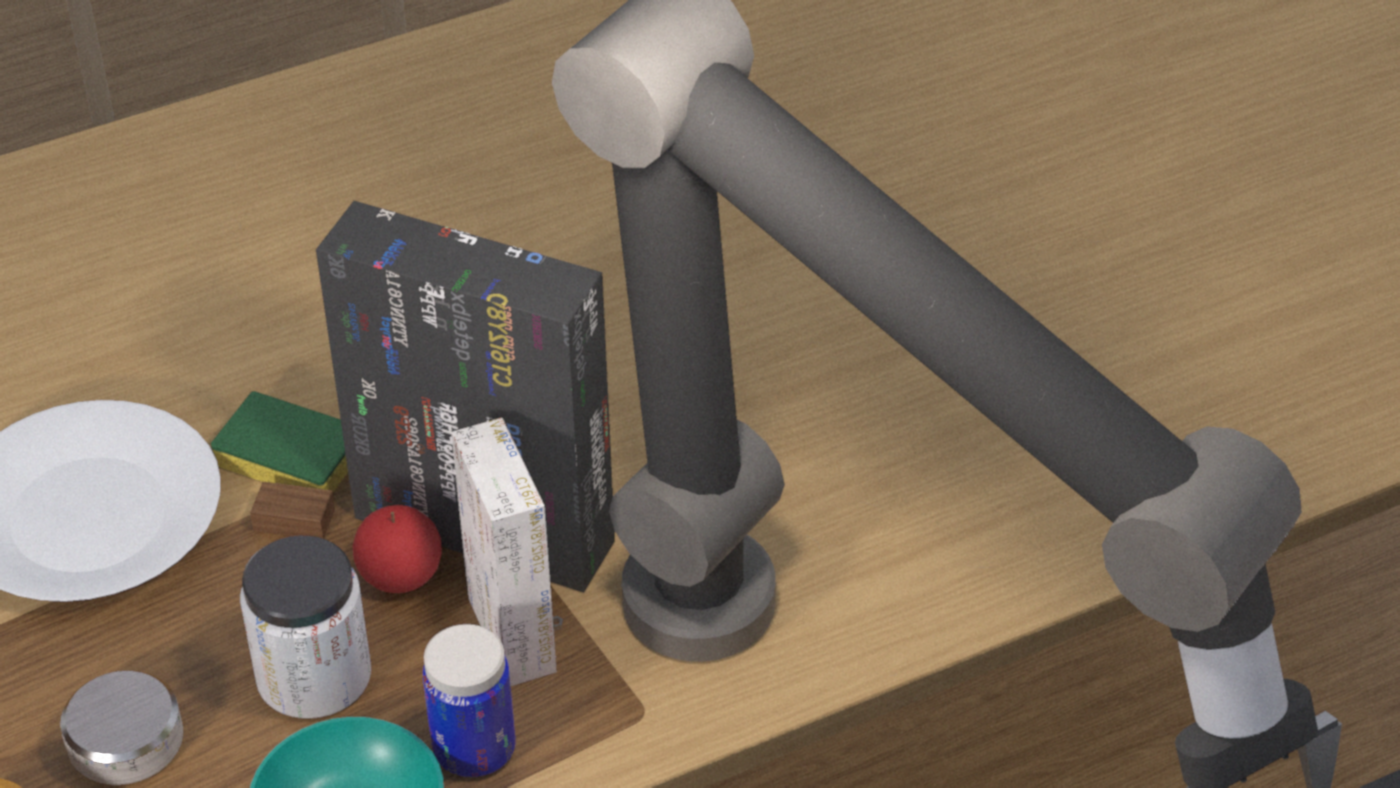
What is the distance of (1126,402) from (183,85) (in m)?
2.085

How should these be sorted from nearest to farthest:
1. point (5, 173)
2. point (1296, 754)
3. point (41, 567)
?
point (41, 567) < point (5, 173) < point (1296, 754)

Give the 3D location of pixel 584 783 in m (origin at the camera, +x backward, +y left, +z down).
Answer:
(-2.003, 0.084, 0.283)

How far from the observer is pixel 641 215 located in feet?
5.945

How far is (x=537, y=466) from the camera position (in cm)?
204.5

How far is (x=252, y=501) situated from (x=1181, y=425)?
0.754m

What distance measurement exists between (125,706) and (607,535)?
0.390 metres

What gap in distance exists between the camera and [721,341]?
190.3cm

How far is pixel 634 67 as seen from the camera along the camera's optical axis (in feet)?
5.602

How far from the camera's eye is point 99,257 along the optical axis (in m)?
2.404

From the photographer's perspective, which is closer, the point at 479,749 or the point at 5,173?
the point at 479,749

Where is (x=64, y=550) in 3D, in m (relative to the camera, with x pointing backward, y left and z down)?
(-2.160, 0.498, 0.123)

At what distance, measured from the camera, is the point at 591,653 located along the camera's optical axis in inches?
82.20

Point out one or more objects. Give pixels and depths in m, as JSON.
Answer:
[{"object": "jar", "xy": [305, 626], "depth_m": 1.971}, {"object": "box", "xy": [467, 363], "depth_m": 1.997}]

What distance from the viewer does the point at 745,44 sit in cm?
176.6

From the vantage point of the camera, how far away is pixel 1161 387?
228.1cm

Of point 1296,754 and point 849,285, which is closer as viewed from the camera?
point 849,285

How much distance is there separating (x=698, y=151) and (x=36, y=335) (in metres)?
0.825
